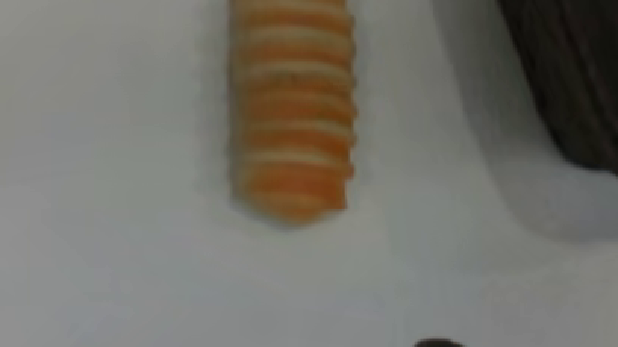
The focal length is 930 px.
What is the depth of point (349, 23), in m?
0.478
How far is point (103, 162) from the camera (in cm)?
47.1
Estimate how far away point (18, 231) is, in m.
0.458
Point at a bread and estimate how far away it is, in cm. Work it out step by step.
Location: (293, 44)
Endpoints: (232, 85), (355, 82)
Size in the image = sqrt((355 - 232)^2 + (85 - 82)^2) = 123 px
Actual size ≈ 6.2 cm
Distance from the camera = focal length * actual size / size in the image = 930 * 6.2 / 123 = 46.9 cm
